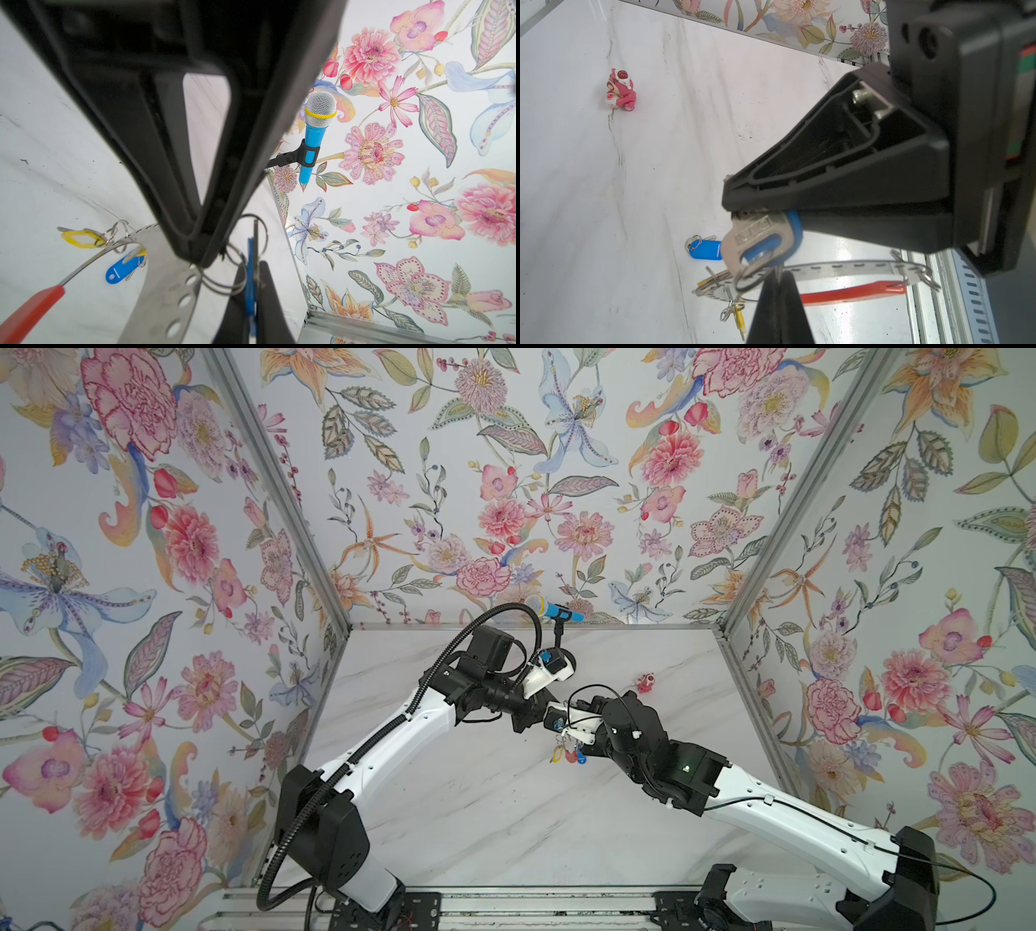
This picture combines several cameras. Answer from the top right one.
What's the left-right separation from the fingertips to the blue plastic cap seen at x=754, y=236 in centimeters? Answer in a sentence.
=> For the fingers to line up with the blue plastic cap seen at x=754, y=236, the hand should shift 0.8 centimetres left.
